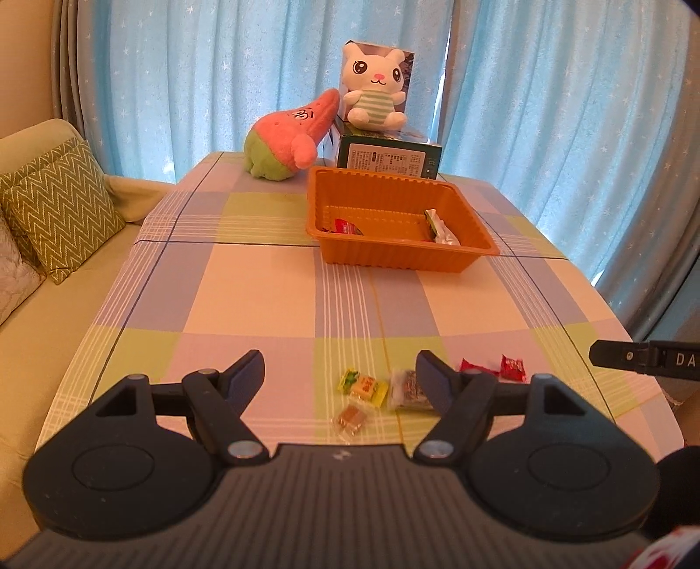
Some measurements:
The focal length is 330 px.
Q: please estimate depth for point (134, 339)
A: about 300 millimeters
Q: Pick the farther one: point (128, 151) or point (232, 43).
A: point (128, 151)
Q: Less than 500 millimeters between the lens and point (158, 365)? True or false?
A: true
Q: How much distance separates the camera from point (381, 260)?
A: about 444 millimeters
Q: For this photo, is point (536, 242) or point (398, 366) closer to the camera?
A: point (398, 366)
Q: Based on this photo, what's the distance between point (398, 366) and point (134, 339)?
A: about 286 millimeters
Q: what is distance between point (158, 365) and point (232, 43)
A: about 907 millimeters
